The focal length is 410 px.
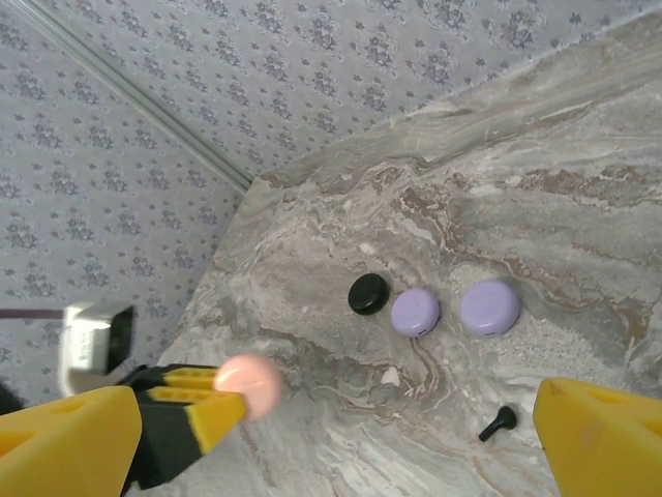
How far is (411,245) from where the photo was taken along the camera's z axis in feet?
1.522

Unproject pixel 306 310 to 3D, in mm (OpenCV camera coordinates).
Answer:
(-34, 81, 527)

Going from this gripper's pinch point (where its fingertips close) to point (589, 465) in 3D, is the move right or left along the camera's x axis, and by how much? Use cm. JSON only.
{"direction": "right", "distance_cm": 4.8}

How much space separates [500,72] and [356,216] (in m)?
0.273

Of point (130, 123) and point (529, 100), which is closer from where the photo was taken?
point (529, 100)

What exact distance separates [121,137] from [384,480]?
2.564 ft

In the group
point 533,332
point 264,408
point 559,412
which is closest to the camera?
point 559,412

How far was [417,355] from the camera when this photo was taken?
377 mm

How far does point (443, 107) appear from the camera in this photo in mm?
576

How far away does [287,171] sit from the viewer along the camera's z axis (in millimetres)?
830

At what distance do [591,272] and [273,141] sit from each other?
0.661 meters

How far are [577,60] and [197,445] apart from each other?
52.9 cm

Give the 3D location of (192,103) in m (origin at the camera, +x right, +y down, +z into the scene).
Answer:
(-0.284, -0.293, 0.814)

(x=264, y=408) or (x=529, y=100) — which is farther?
(x=529, y=100)

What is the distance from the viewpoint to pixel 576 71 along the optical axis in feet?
1.447

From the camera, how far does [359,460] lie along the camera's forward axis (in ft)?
1.169

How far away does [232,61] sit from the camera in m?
0.691

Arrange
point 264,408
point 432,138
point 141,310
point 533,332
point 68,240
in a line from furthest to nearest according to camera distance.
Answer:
point 141,310 > point 68,240 > point 432,138 > point 533,332 > point 264,408

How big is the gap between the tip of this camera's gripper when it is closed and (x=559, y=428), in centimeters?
4.8

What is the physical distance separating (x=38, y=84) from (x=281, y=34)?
1.511 feet

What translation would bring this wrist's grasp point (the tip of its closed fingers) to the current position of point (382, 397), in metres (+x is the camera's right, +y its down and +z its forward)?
(0.045, 0.104, 0.284)

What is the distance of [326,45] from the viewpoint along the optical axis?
604 millimetres

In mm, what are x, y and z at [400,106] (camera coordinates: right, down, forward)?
(110, -230, 654)

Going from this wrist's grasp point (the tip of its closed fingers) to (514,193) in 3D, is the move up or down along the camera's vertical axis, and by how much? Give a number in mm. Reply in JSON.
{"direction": "up", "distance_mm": 91}

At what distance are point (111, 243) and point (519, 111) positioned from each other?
724 mm

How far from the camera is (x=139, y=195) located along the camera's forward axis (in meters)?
0.814

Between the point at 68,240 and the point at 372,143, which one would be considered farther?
the point at 68,240
